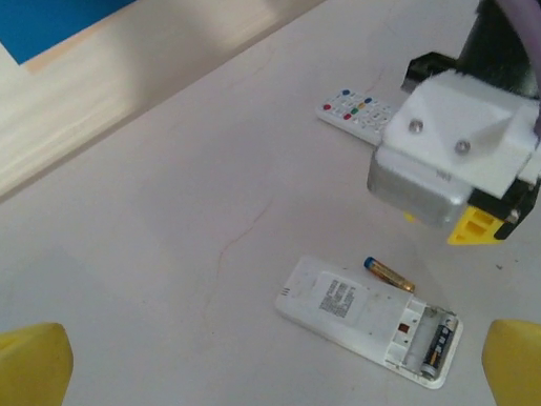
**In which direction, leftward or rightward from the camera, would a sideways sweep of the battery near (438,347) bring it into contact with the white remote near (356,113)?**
leftward

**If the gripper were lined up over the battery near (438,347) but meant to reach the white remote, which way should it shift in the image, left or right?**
left

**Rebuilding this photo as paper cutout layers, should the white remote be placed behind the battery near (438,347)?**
yes

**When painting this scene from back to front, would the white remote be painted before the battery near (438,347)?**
yes

